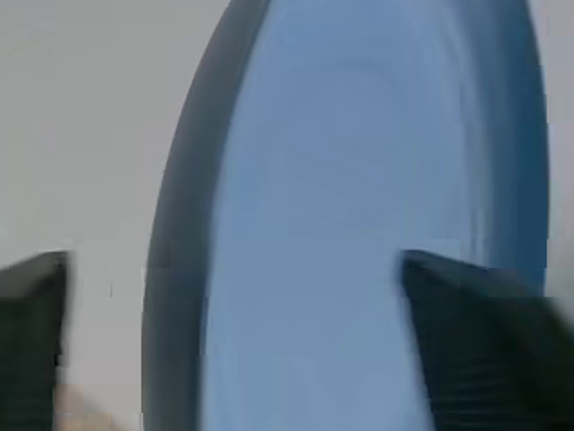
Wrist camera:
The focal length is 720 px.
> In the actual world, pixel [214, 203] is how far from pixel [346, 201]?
9.0 cm
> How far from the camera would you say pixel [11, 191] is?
60.5 cm
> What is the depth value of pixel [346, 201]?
18.2 cm
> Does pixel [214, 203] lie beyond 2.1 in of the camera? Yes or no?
yes
